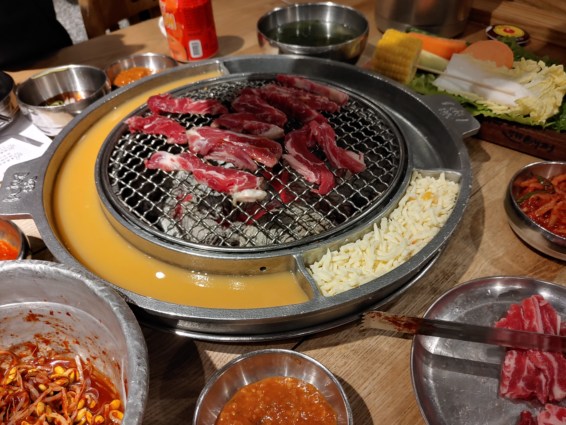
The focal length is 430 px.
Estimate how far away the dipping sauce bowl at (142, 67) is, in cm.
50.7
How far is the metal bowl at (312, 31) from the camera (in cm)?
53.8
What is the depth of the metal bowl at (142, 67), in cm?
50.7
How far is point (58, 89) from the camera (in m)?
0.43
